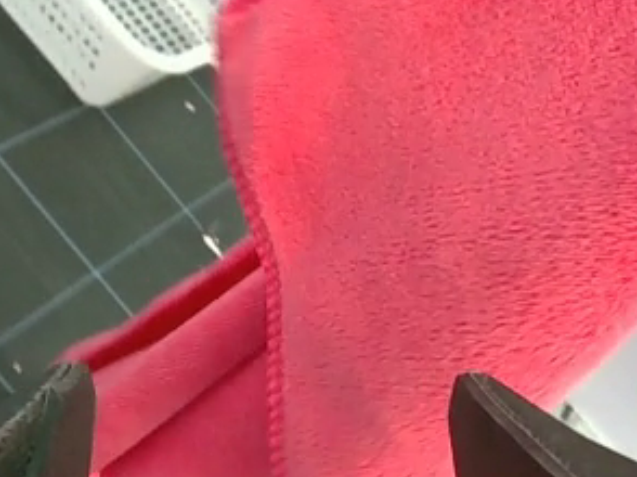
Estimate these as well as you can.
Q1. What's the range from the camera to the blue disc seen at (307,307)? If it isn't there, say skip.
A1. skip

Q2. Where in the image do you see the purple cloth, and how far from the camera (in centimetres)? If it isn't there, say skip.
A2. skip

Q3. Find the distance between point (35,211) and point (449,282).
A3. ~44.1 centimetres

